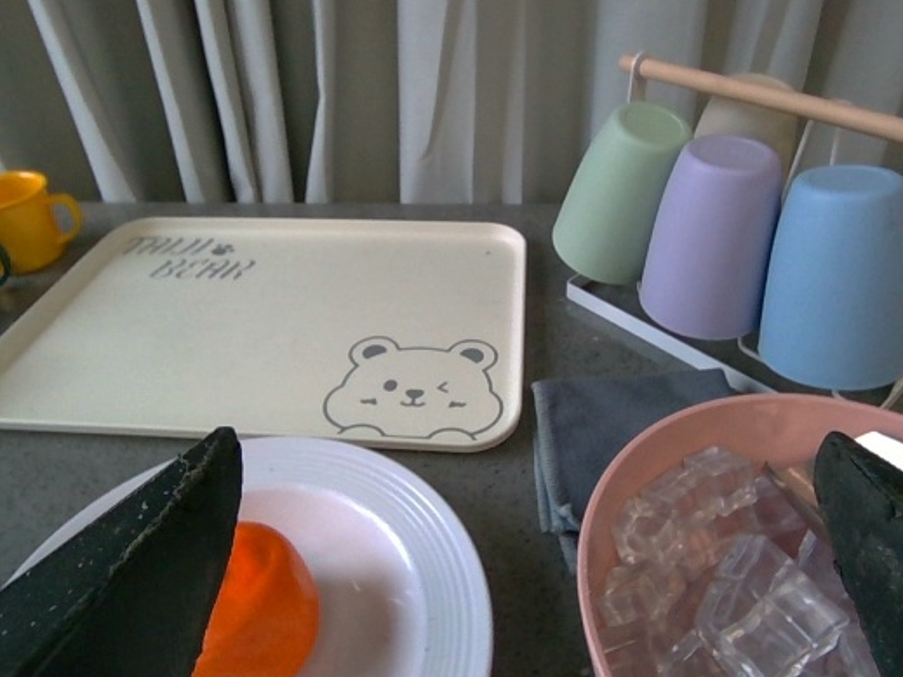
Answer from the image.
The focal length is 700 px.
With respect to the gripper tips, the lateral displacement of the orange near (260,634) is 9.1 centimeters to the left.
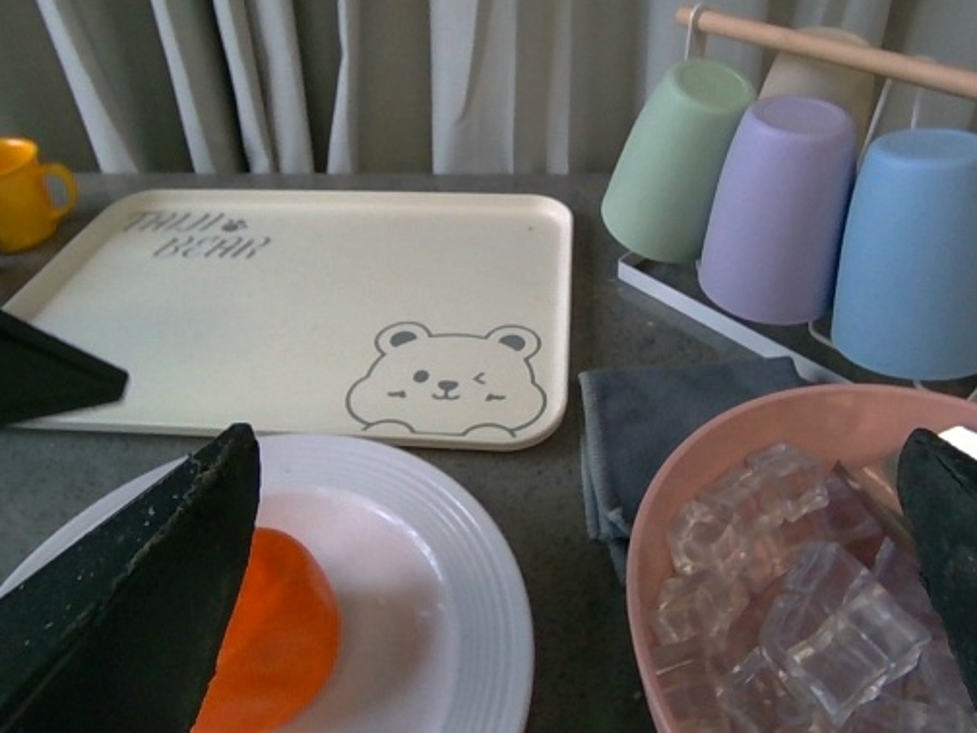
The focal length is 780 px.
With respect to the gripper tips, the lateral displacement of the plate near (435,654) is 4.0 centimeters to the left.
